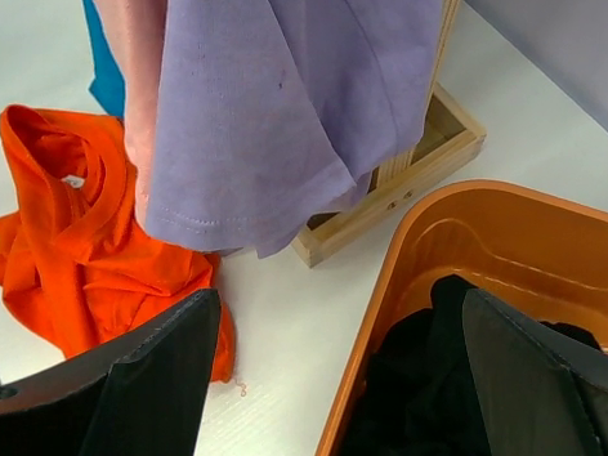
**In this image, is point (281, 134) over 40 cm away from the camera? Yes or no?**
No

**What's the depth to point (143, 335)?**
10.8 cm

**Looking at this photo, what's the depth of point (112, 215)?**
48.8 cm

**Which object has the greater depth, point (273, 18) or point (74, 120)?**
Point (74, 120)

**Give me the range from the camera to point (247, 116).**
20.5 cm

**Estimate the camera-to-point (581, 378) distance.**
7.7 cm

